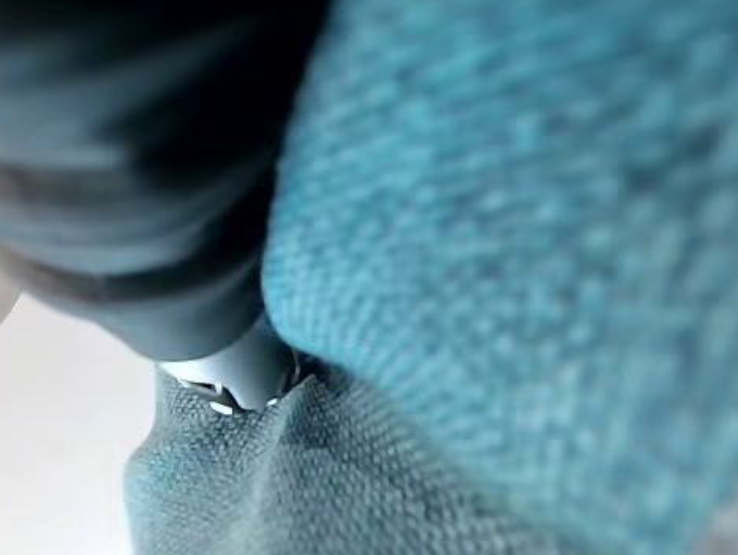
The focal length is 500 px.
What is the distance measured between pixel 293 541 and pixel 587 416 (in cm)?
4.8

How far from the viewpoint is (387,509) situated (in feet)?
0.240

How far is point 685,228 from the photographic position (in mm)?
49

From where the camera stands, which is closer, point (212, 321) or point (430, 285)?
point (430, 285)

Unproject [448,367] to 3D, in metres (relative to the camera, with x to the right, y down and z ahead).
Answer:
(0.010, 0.011, 0.062)

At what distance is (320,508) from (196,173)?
0.054 m

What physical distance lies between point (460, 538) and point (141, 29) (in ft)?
0.232

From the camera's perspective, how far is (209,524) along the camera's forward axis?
0.285 feet

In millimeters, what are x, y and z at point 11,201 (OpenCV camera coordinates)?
(-50, -11, 65)

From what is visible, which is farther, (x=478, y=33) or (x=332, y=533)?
(x=332, y=533)

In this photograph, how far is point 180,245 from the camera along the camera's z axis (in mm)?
71

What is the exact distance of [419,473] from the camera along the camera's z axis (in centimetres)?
7.2

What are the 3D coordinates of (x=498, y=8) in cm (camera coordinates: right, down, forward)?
(1.1, -2.4, 5.0)

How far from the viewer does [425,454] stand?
7.2cm

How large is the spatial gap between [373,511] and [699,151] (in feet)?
0.193

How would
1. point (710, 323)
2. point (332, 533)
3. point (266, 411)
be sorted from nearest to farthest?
point (710, 323) < point (332, 533) < point (266, 411)

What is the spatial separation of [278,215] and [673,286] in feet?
0.145

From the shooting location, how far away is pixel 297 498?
0.257ft

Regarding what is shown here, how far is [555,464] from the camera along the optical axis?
5.7 cm

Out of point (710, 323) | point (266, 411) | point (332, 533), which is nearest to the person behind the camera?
point (710, 323)

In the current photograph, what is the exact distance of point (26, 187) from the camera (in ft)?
0.205

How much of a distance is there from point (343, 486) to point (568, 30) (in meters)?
0.065

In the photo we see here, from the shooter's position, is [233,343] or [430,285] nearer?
[430,285]
